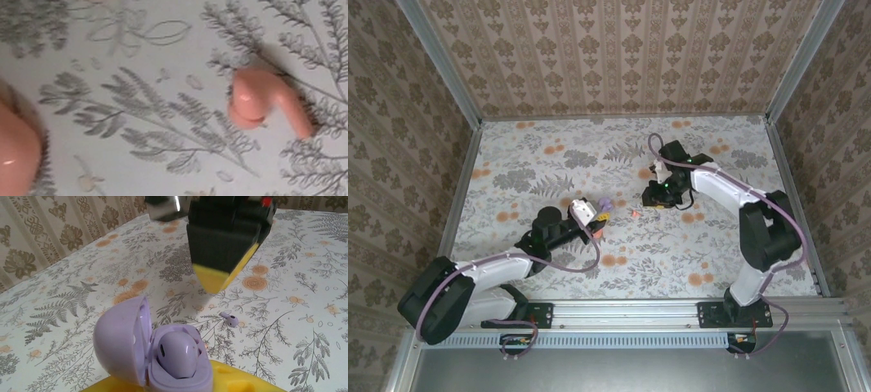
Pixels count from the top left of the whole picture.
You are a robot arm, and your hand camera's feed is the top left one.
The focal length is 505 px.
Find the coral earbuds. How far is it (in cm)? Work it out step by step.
Position in the image: (265, 101)
Edges: (231, 94), (304, 107)
Span in pixels = sqrt((304 - 231)**2 + (107 - 94)**2) = 74 px
Physical span ~ 2.4 cm
Distance = focal length * physical span / span in pixels = 505 * 2.4 / 74 = 16.4 cm
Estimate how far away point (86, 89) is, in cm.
21.2
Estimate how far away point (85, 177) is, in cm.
22.8
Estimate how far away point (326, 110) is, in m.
0.163
